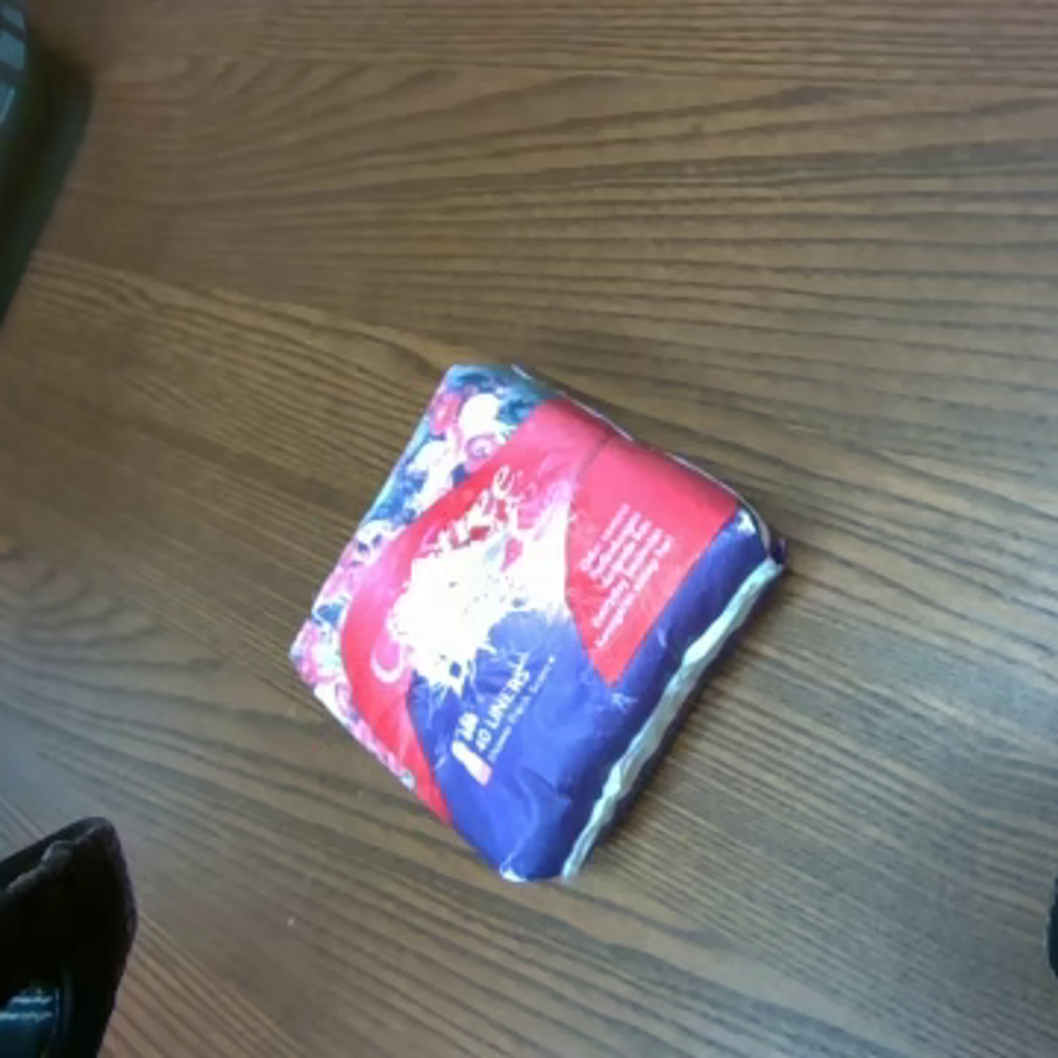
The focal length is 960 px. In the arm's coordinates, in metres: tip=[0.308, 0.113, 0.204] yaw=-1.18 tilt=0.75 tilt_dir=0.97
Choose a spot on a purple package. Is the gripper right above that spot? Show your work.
Purple package: at (556, 571)
Going straight down, the gripper lands at: (919, 759)
Offset right in the image ≈ -0.092 m
Offset up in the image ≈ 0.055 m
Image right, in the arm's axes = (cos(yaw), sin(yaw)) = (cos(-1.18), sin(-1.18)) = (0.381, -0.925)
Image up, in the arm's axes = (-sin(yaw), cos(yaw)) = (0.925, 0.381)
Move = offset right × image right + offset up × image up = -0.092 × (0.381, -0.925) + 0.055 × (0.925, 0.381) = (0.016, 0.106) m
New position = tip + move = (0.308, 0.113) + (0.016, 0.106) = (0.324, 0.219) m
Length of the move = √(0.016² + 0.106²) = 0.107 m
Lined up (within 0.02 m)? 0.107 ≥ 0.02, so no
